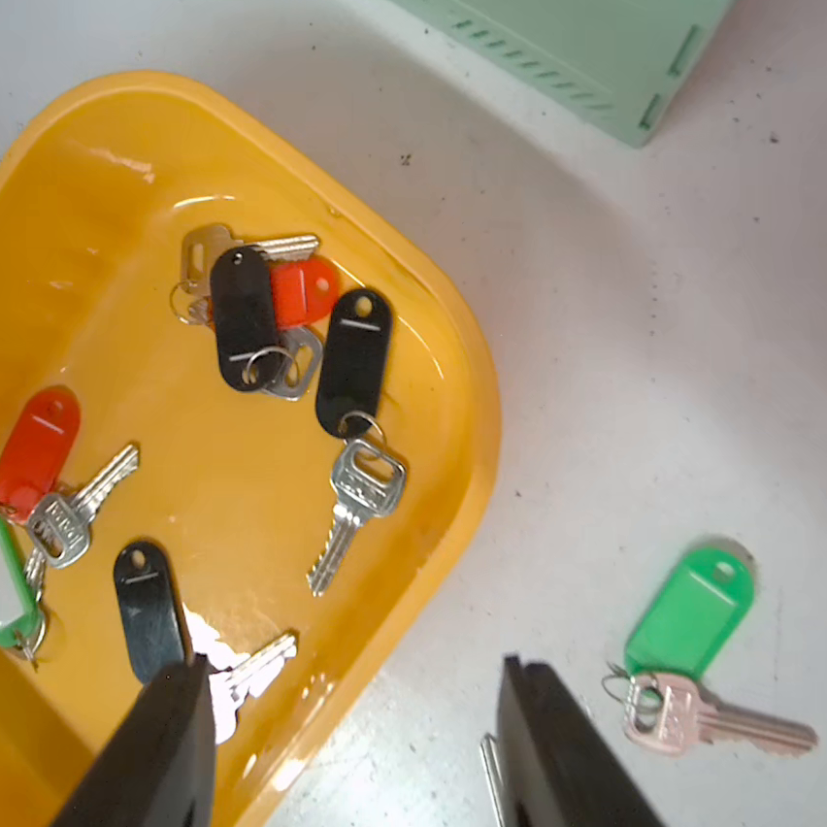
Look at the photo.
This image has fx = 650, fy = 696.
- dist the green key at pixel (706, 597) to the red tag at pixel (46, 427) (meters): 0.237
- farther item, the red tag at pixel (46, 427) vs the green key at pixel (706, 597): red tag
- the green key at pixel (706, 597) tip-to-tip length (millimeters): 42
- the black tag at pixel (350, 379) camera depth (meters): 0.223
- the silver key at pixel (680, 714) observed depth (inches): 7.9
